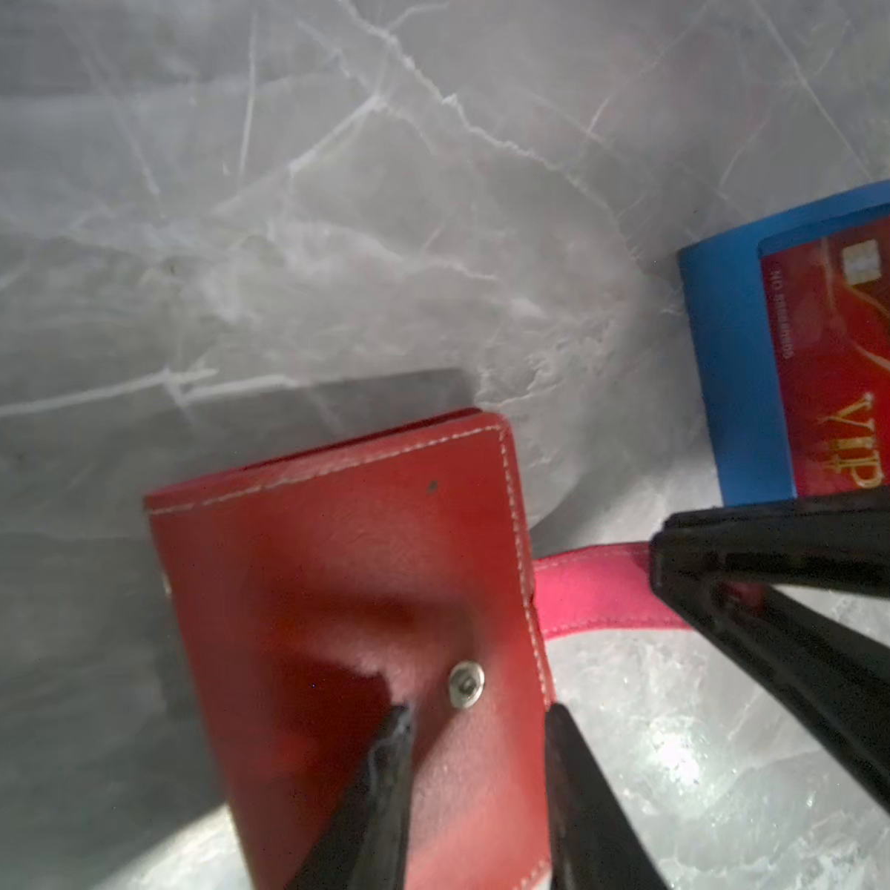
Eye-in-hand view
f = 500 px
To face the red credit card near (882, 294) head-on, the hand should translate 0.114m to the right and 0.059m up.
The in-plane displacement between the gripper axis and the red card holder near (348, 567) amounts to 0.027m to the left and 0.026m up.
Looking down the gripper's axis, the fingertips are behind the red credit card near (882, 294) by 0.086m.
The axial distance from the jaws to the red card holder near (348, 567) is 0.012m.
